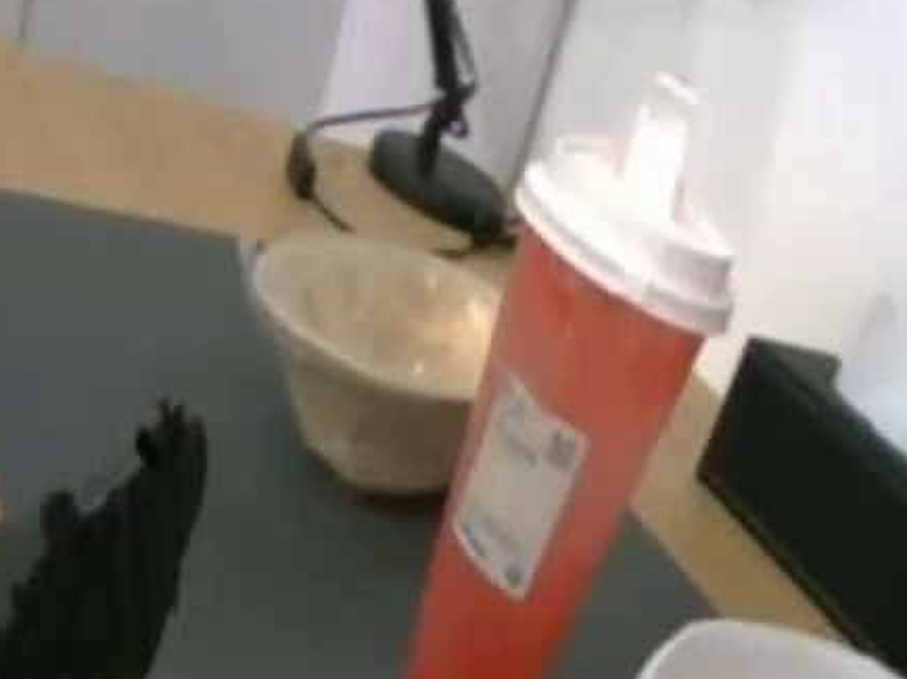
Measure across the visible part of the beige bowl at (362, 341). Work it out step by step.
Actual size: about 13.5 cm
Edges: (334, 466), (385, 245)
Size in pixels = sqrt((385 - 334)^2 + (466 - 245)^2) = 227 px
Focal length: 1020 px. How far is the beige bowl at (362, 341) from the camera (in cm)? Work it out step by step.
Depth = focal length * actual size / size in pixels = 1020 * 13.5 / 227 = 60.7 cm
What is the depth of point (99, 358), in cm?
53.4
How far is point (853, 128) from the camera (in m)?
0.899
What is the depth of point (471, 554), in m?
0.401
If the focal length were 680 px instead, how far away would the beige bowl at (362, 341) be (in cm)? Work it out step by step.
Depth = focal length * actual size / size in pixels = 680 * 13.5 / 227 = 40.4 cm
